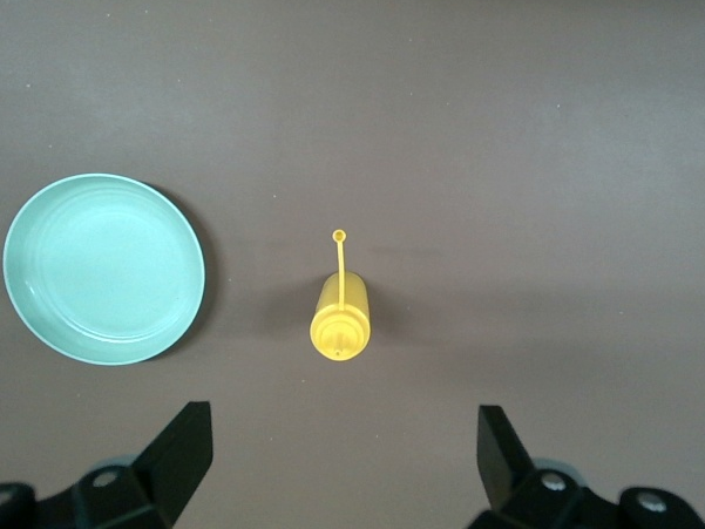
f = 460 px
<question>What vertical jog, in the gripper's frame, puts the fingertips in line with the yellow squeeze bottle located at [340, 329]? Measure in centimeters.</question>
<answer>Down by 2.3 cm</answer>
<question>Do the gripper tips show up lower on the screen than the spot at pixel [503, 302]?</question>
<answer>Yes</answer>
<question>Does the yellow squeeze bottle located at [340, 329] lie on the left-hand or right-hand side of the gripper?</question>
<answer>Left</answer>
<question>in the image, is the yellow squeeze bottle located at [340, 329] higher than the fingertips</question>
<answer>Yes</answer>
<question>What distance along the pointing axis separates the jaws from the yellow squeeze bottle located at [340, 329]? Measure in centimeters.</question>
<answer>18.5 cm</answer>
